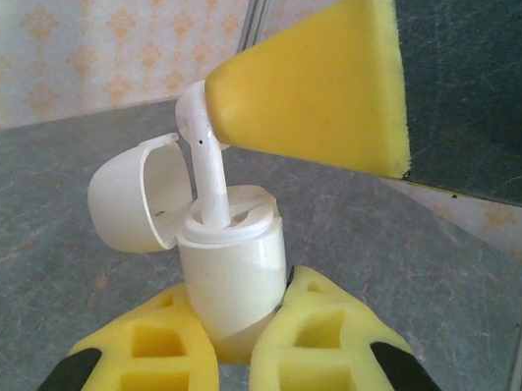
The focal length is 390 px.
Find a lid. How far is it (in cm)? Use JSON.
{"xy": [140, 192], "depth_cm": 6.7}
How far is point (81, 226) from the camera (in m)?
0.469
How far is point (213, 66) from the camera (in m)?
0.916
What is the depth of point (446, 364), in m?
0.424
